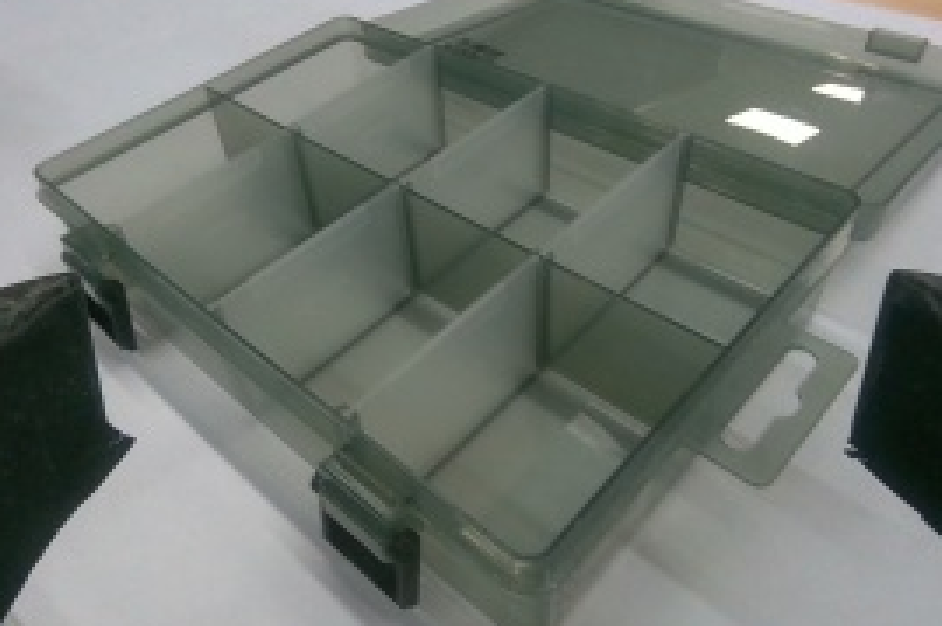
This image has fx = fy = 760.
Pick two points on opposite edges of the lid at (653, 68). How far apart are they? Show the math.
Real span ≈ 23.4 cm
Endpoints: (432, 4), (937, 151)
Apparent span = sqrt((937 - 432)^2 + (151 - 4)^2) = 526 px
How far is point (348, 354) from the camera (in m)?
0.219
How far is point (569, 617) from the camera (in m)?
0.160
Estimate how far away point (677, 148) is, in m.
0.208
